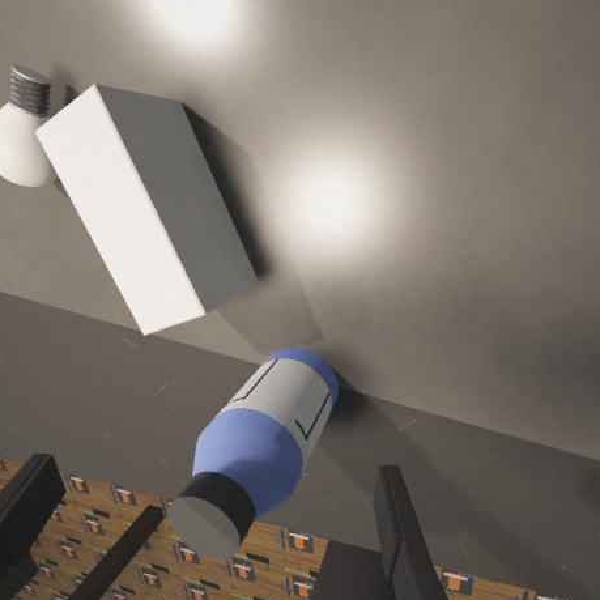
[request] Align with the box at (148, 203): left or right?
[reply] To center on the box, the arm must translate left.
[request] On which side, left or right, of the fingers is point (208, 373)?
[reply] Relative to the end effector, point (208, 373) falls on the left.
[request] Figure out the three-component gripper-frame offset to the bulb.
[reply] Reaching the bulb means the fingers travel 4.7 inches to the left, 3.3 inches up and 5.5 inches forward.
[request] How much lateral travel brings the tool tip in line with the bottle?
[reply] Taken left-right from the claw, the bottle is located 0.2 inches to the right.
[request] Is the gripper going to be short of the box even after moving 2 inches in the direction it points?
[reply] yes
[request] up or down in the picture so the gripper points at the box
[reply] To be aimed dead at the box, I should move in my camera view up.
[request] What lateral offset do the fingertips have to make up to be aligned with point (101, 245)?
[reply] The side offset from the fingertips to point (101, 245) works out to 2.6 inches to the left.
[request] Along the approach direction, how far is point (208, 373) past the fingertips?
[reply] To be level with point (208, 373), the gripper must still advance 5.3 inches.
